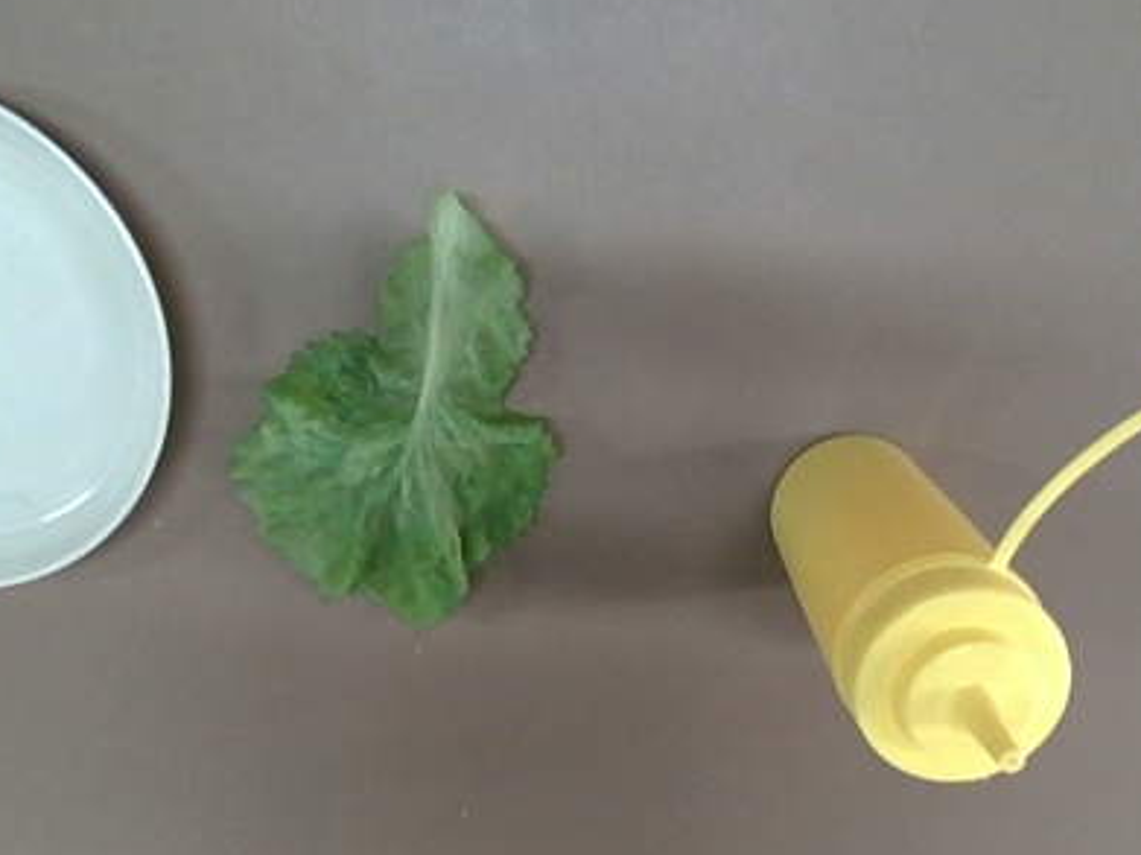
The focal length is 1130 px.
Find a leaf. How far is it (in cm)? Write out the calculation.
Pixel: (389, 471)
Endpoints: (296, 567), (527, 316)
Size in pixels = √((527 - 296)² + (567 - 316)²) = 341 px
Physical size ≈ 14.3 cm
Distance = focal length · physical size / size in pixels = 1130 · 14.3 / 341 = 47.4 cm
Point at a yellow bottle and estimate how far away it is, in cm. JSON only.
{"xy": [946, 655], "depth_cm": 30.8}
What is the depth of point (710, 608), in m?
0.487
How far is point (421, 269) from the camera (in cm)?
42.7
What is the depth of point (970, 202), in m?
0.424
